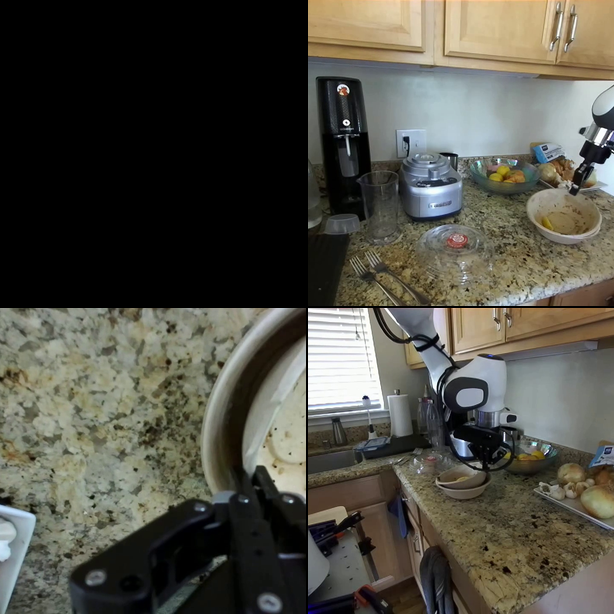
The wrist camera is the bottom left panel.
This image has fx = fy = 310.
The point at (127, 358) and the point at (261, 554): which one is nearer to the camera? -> point at (261, 554)
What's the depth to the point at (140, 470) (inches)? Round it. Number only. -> 11
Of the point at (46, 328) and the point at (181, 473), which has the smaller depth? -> point at (46, 328)
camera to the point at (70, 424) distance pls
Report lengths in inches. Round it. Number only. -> 10
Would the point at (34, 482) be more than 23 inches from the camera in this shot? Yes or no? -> no
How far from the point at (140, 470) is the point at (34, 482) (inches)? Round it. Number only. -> 4
